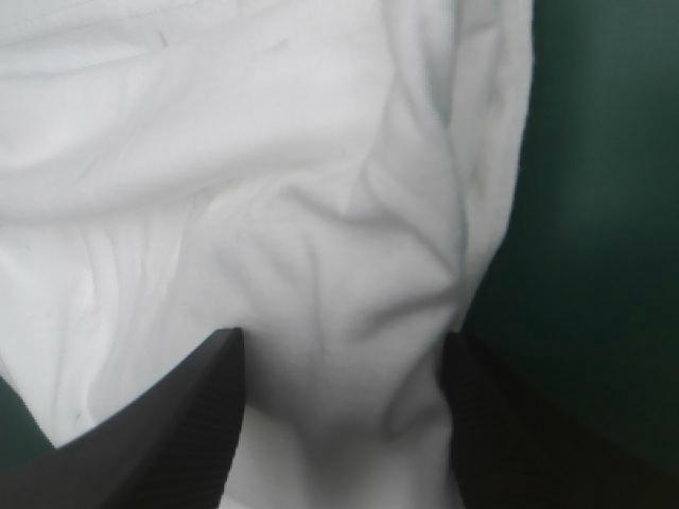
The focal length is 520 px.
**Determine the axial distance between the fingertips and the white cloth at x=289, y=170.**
Approximately 2 centimetres

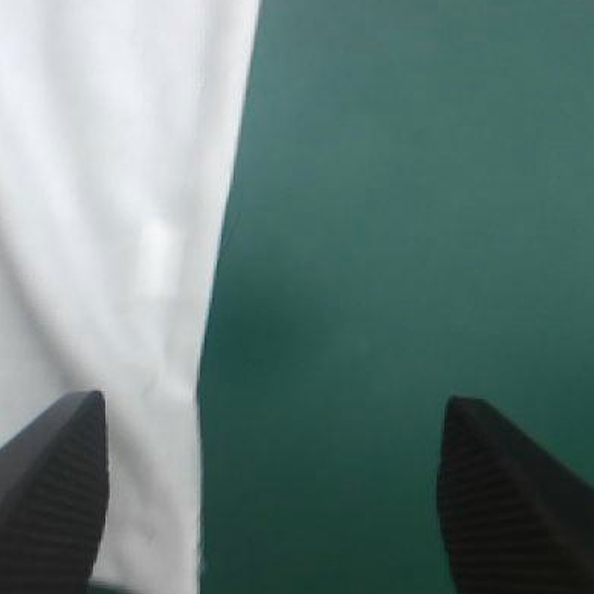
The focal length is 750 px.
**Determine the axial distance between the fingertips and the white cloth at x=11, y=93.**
Approximately 11 centimetres

